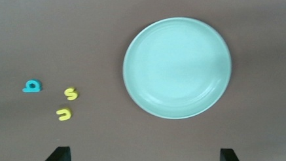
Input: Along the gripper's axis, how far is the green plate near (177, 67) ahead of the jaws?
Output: 32.7 cm
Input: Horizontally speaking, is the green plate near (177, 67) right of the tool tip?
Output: Yes
